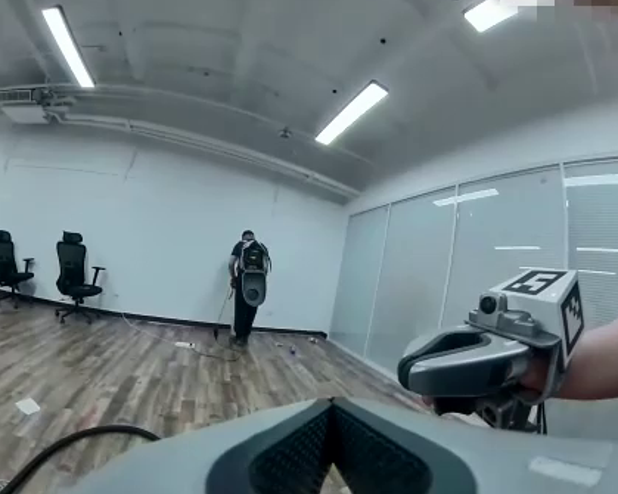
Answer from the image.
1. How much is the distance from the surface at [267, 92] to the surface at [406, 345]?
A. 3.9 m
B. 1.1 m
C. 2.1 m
A
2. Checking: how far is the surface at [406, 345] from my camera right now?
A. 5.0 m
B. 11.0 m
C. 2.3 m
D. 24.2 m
C
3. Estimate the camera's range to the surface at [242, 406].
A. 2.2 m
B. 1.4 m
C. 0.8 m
B
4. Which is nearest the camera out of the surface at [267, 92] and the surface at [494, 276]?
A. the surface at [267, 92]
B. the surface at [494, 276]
B
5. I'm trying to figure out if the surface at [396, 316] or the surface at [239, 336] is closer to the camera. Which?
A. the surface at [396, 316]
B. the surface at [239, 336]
A
